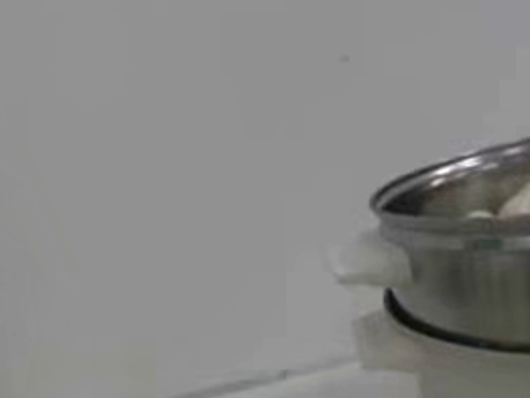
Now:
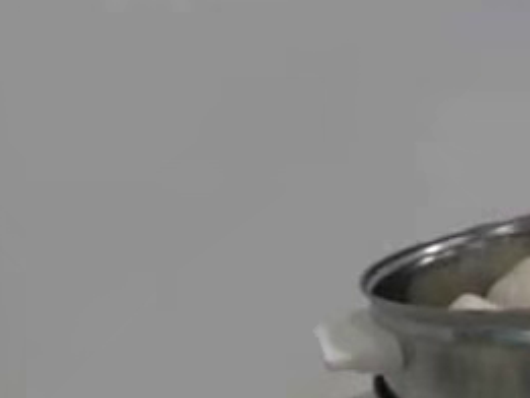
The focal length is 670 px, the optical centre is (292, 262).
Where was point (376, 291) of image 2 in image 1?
[386, 208]
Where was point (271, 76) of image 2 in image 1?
[278, 1]
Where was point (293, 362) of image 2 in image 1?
[306, 290]
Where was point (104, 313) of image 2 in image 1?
[119, 246]
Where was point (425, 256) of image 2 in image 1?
[436, 178]
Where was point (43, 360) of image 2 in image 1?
[61, 293]
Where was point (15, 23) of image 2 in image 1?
out of view
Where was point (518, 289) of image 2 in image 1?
[529, 206]
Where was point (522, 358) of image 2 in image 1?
out of view
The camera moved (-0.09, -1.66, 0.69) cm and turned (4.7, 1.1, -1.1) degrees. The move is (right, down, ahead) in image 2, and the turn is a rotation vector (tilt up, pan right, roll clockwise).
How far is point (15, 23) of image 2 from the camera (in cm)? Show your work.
Match in image 1: out of view, so can't triangulate
Depth ≈ 64.3 cm
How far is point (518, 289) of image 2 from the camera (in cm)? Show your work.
Match in image 1: (529, 206)
Lens distortion: small
With the camera's turn undone = (529, 206) rotated by (-4.7, -1.1, 1.1) degrees = (514, 266)
Shift in y = 266 - 289 = -23 px
Pixels from centre = 266 - 262 = 4 px
Depth = (focal length * move down - pixels from centre * move ahead) / shift = (670 * (-1.66) - 4 * 0.69) / (-23) = (-1112.2 - 2.76) / (-23) = -1114.96 / (-23) = 48.5 cm
